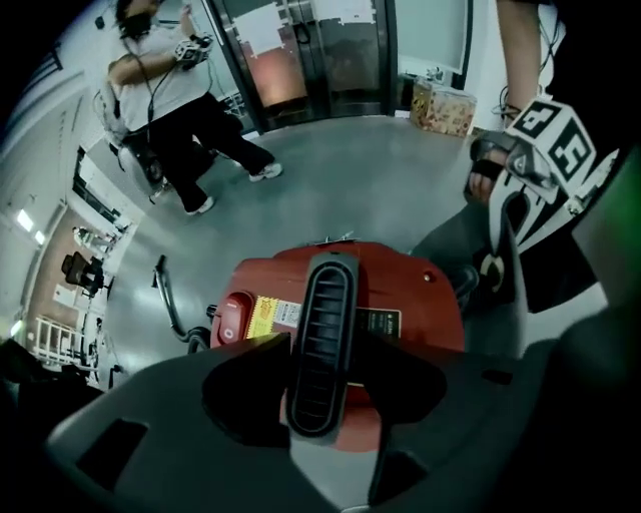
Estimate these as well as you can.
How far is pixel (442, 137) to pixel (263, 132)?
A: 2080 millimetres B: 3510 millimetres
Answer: A
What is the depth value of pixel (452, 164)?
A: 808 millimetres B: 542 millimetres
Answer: A
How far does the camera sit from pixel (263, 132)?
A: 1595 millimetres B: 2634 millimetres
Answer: A
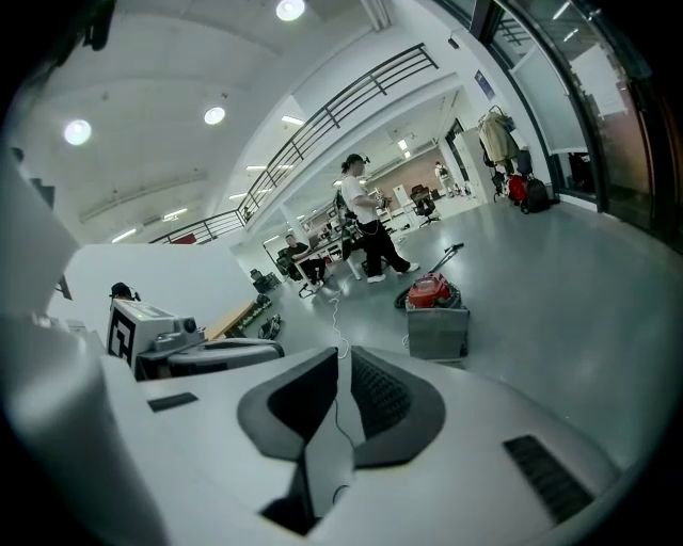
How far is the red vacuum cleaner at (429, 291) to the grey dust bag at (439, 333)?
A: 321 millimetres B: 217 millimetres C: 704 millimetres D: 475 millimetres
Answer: B
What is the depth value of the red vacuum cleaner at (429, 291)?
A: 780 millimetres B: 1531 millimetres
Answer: A
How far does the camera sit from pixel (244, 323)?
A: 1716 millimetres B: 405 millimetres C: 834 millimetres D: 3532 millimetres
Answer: D
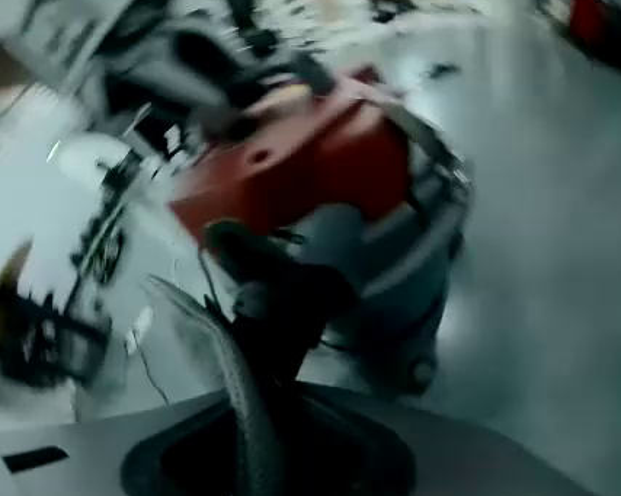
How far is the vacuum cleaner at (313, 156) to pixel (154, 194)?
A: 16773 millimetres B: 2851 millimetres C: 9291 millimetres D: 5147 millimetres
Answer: B
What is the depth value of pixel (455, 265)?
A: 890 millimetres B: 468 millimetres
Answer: B
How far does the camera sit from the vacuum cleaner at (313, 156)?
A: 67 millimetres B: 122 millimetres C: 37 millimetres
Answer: B
